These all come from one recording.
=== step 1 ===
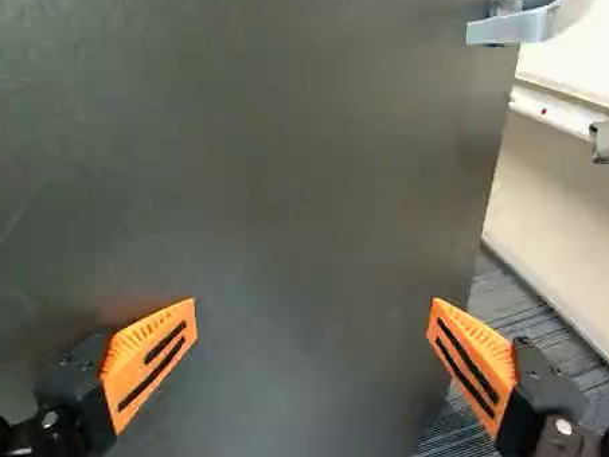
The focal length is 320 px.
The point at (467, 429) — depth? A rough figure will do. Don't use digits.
Eight hundred ninety-eight millimetres.
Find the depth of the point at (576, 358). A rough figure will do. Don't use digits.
Nine hundred eighty-six millimetres.
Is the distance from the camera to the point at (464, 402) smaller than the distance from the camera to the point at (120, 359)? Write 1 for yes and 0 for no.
0
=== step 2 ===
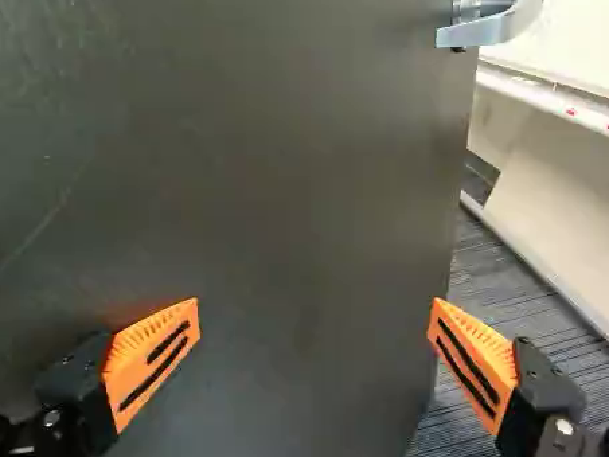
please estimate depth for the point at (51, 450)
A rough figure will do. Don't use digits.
Ninety-one millimetres.
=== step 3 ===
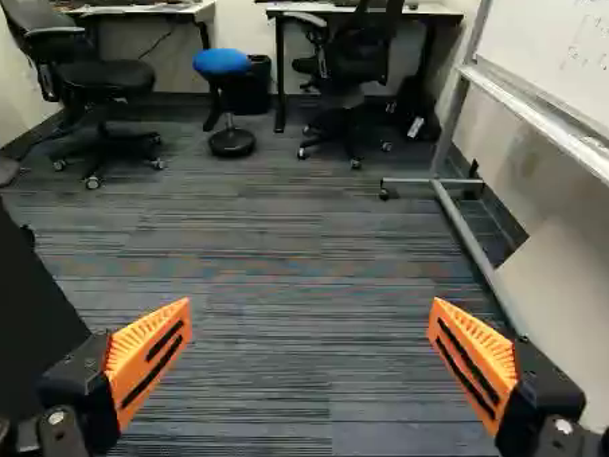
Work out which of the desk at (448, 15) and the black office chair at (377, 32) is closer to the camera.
The black office chair.
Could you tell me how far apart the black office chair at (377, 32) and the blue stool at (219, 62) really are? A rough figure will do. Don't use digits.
Eight hundred fifty-three millimetres.
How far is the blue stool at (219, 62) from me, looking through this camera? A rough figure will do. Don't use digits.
One thousand seven hundred sixty-one millimetres.
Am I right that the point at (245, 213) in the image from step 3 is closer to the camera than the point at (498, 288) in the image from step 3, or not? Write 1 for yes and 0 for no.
0
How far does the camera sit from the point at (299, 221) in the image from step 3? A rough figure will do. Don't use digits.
One thousand six hundred twenty-eight millimetres.
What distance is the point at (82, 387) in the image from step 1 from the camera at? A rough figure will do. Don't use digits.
One hundred eleven millimetres.
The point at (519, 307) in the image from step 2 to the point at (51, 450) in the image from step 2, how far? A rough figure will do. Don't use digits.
One thousand three hundred ninety-three millimetres.
